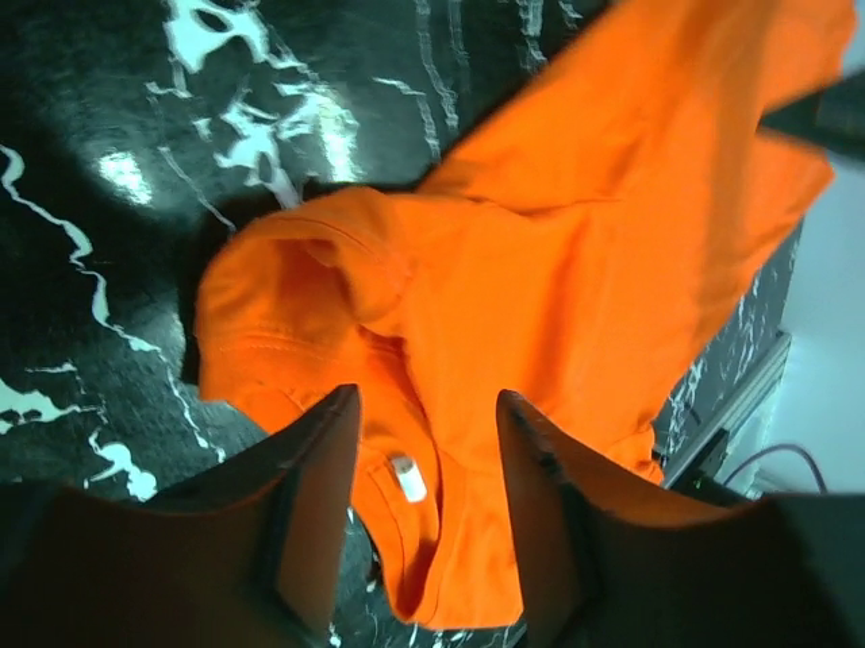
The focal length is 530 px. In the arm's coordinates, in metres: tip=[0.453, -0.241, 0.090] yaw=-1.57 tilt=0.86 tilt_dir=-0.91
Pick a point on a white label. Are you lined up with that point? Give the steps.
White label: at (406, 477)
Going straight down, the gripper lands at: (328, 341)
Offset right in the picture: about 0.039 m
Offset up in the picture: about -0.080 m
Picture right, in the arm's axes = (cos(yaw), sin(yaw)) = (cos(-1.57), sin(-1.57)) = (0.001, -1.000)
Picture up, in the arm's axes = (-sin(yaw), cos(yaw)) = (1.000, 0.001)
Move = offset right * picture right + offset up * picture up = 0.039 * (0.001, -1.000) + (-0.080) * (1.000, 0.001) = (-0.080, -0.039) m
Goal = tip + move = (0.453, -0.241) + (-0.080, -0.039) = (0.373, -0.280) m
Distance to move = sqrt((-0.080)^2 + (-0.039)^2) = 0.089 m
Lined up (within 0.02 m)? 0.089 >= 0.02, so no
